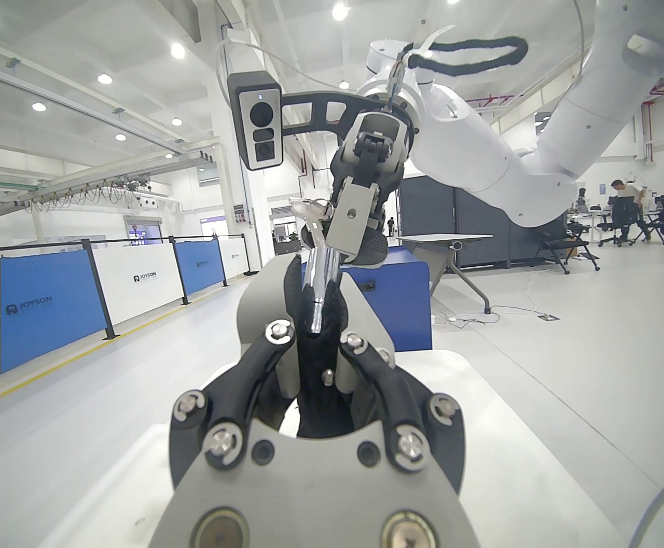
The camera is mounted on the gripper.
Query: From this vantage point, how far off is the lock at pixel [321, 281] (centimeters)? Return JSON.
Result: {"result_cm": 12.3}
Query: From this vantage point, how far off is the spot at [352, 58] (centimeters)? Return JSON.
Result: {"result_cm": 450.3}
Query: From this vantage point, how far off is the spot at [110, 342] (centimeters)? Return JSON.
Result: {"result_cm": 280.9}
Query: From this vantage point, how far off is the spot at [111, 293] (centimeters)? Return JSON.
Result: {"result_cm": 301.4}
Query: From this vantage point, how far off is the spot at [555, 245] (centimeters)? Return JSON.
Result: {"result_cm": 346.2}
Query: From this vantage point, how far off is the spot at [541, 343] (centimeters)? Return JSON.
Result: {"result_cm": 165.8}
